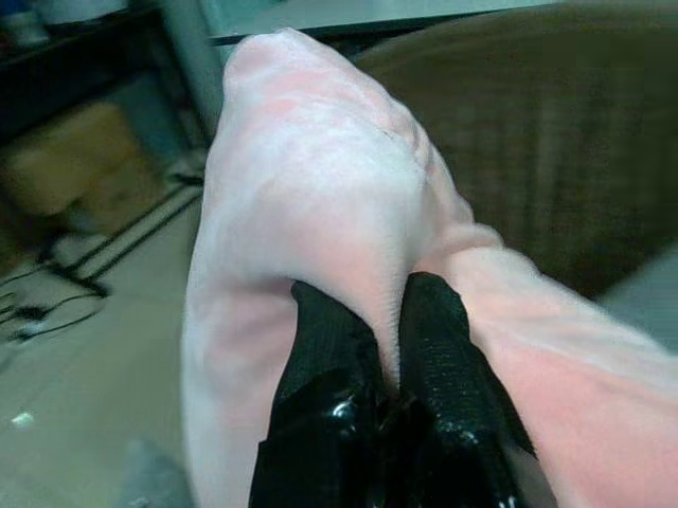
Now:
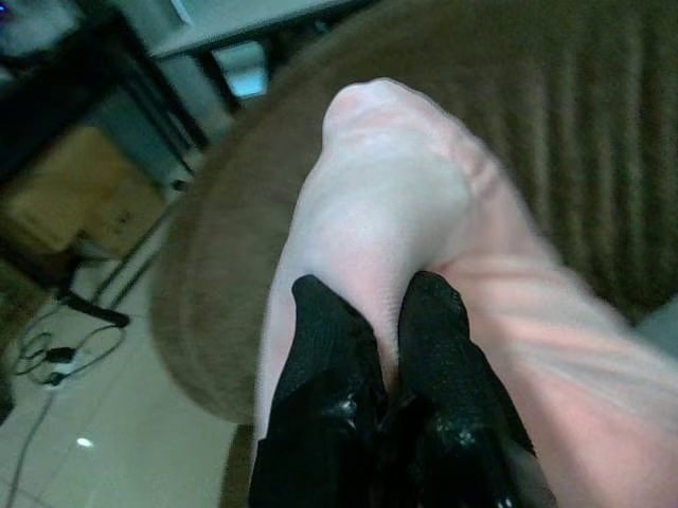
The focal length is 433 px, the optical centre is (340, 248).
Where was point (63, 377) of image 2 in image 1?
[28, 336]
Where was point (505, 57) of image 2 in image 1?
[530, 81]
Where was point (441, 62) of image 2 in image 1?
[479, 77]
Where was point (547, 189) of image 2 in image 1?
[547, 189]
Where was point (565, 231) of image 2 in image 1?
[556, 226]
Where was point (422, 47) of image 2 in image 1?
[465, 63]
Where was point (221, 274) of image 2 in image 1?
hidden
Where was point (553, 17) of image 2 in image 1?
[570, 57]
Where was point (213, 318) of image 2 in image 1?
hidden
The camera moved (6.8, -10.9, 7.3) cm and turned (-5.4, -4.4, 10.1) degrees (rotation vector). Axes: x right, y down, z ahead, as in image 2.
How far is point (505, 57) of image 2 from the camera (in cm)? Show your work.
In image 1: (530, 81)
Lens distortion: small
Corrected for the turn = (530, 81) rotated by (5.4, 4.4, -10.1) degrees = (542, -12)
Shift in y = -12 - 57 = -69 px
Pixels from centre = -12 - 248 = -260 px
Depth = (focal length * move down - pixels from centre * move ahead) / shift = (433 * (-10.9) - (-260) * 7.3) / (-69) = (-4719.7 - (-1898)) / (-69) = -2821.7 / (-69) = 40.9 cm
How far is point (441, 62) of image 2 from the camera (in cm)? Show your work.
In image 1: (479, 77)
Lens distortion: small
Corrected for the turn = (479, 77) rotated by (5.4, 4.4, -10.1) degrees = (485, -4)
Shift in y = -4 - 62 = -66 px
Pixels from centre = -4 - 248 = -252 px
Depth = (focal length * move down - pixels from centre * move ahead) / shift = (433 * (-10.9) - (-252) * 7.3) / (-66) = (-4719.7 - (-1839.6)) / (-66) = -2880.1 / (-66) = 43.6 cm
